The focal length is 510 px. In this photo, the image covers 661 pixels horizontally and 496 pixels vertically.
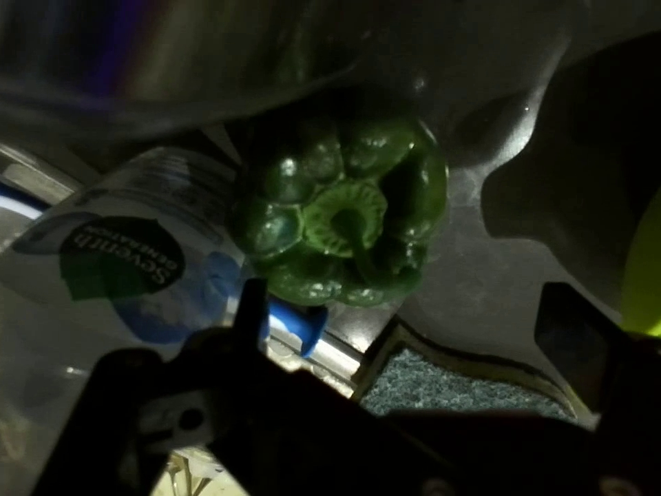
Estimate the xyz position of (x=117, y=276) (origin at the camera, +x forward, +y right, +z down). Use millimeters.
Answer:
(159, -68, 9)

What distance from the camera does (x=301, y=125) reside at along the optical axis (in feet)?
0.53

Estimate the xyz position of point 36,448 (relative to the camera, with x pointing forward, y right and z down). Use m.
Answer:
(0.117, -0.069, 0.047)

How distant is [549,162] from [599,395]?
132 mm

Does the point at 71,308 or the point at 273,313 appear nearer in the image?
the point at 71,308

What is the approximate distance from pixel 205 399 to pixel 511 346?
0.726ft

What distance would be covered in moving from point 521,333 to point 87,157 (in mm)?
256

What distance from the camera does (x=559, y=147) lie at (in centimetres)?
23.2

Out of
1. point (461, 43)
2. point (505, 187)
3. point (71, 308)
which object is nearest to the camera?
point (71, 308)

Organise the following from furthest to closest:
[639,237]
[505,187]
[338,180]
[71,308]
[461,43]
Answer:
[505,187] > [461,43] > [639,237] > [338,180] > [71,308]

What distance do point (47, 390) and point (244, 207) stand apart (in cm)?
8.1

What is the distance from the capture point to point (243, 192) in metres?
0.17

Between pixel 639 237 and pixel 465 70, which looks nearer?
pixel 639 237

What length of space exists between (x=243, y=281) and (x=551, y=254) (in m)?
0.15

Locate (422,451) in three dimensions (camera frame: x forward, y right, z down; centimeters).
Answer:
(7.6, 1.4, 3.0)

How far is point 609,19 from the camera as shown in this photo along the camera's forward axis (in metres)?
0.20

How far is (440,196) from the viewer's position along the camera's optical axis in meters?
0.17

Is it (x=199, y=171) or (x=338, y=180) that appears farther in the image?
(x=199, y=171)

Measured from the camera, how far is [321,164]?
0.16 metres

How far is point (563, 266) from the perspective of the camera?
259mm

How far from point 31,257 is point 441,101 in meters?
0.18

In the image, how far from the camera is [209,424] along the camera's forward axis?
0.373ft

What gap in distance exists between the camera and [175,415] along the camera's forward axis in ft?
0.36
